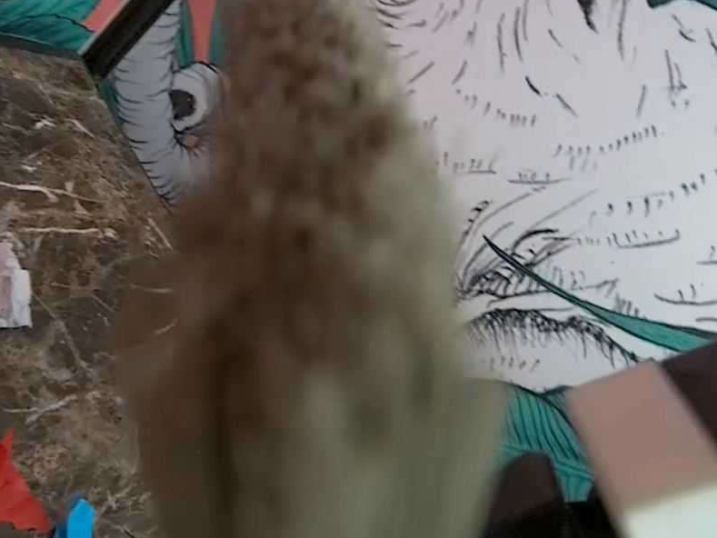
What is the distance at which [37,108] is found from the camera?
57.9cm

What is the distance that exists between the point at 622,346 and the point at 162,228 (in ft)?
1.57

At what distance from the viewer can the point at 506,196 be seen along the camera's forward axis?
2.088 ft

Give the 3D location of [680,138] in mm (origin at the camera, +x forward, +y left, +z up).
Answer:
(580, -288, 113)

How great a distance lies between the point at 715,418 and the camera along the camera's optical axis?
0.12 metres

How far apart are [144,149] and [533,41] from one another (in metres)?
0.48

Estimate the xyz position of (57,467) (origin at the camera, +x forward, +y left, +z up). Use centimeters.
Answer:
(41.2, 20.9, -12.7)

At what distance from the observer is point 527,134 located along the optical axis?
62.1 centimetres

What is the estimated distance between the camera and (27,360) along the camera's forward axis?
0.43 metres

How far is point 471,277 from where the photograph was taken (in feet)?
2.17

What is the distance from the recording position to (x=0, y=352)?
41.7 centimetres

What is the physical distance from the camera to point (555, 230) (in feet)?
2.06

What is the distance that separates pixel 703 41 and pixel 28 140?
24.44 inches

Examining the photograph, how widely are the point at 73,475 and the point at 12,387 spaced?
0.235 feet

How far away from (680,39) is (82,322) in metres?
0.57

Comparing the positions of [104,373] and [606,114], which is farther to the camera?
[606,114]

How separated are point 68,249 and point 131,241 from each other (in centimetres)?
8.2

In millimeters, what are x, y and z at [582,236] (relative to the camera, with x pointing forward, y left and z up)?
(619, -214, 32)

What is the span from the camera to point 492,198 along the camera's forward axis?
0.64 m
